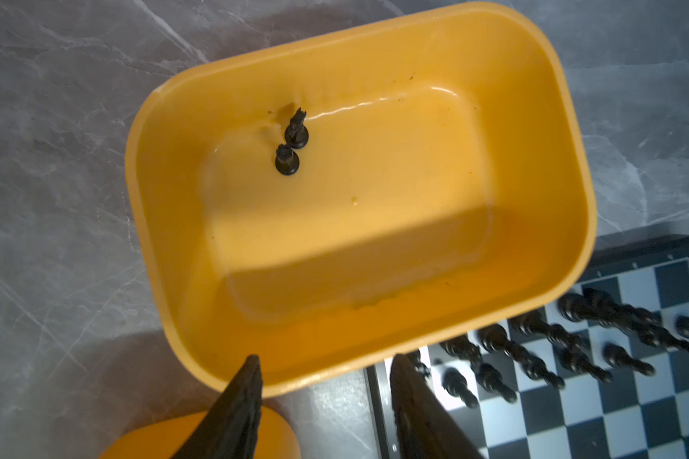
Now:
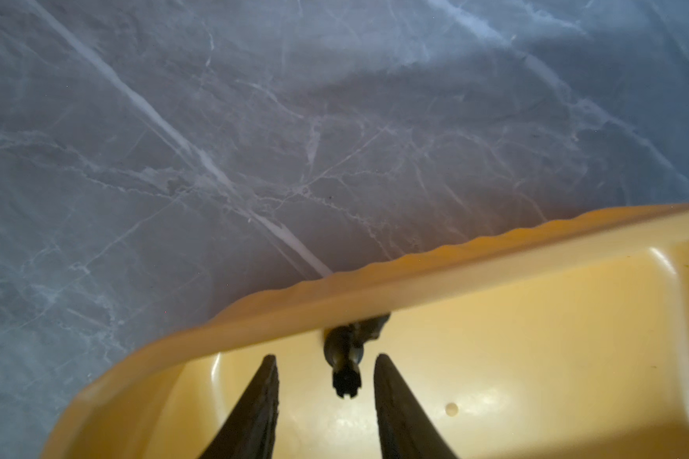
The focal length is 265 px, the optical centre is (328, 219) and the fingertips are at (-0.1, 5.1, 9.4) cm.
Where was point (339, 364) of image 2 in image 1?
[283, 147]
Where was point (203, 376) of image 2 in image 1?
[201, 184]
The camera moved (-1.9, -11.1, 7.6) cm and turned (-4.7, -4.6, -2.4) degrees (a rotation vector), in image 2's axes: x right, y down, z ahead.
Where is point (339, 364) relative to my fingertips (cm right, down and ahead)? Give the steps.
Same point in image 1: (283, 147)
Lens distortion: small
Corrected for the turn = (283, 147) rotated by (4.7, 4.6, 2.4) degrees = (307, 122)
Shift in y = 122 − 364 = -242 px
Pixels from centre = 122 − 219 = -97 px
Depth = (focal length × move down − pixels from centre × move ahead) ÷ shift = (265 × (-11.1) − (-97) × 7.6) ÷ (-242) = (-2941.5 − (-737.2)) ÷ (-242) = -2204.3 ÷ (-242) = 9.1 cm
Right of the camera ≈ 0.4 cm
Down from the camera ≈ 4.7 cm
From the fingertips = (right, down, depth) − fingertips = (0.4, 4.7, 9.1) − (-0.1, 5.1, 9.4) = (0.5, -0.4, -0.3) cm
Would the fingertips close on that exact spot? yes
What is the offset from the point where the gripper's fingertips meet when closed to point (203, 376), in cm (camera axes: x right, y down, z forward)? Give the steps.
Same point in image 1: (201, 184)
Lens distortion: small
Corrected for the turn = (201, 184) rotated by (4.7, 4.6, 2.4) degrees = (227, 158)
Shift in y = 158 − 376 = -218 px
Pixels from centre = 158 − 219 = -61 px
Depth = (focal length × move down − pixels from centre × move ahead) ÷ shift = (265 × (-11.1) − (-61) × 7.6) ÷ (-218) = (-2941.5 − (-463.6)) ÷ (-218) = -2477.9 ÷ (-218) = 11.4 cm
Right of the camera ≈ -5.4 cm
Down from the camera ≈ 6.3 cm
From the fingertips = (right, down, depth) − fingertips = (-5.4, 6.3, 11.4) − (-0.1, 5.1, 9.4) = (-5.3, 1.2, 2.0) cm
Would the fingertips close on that exact spot? no
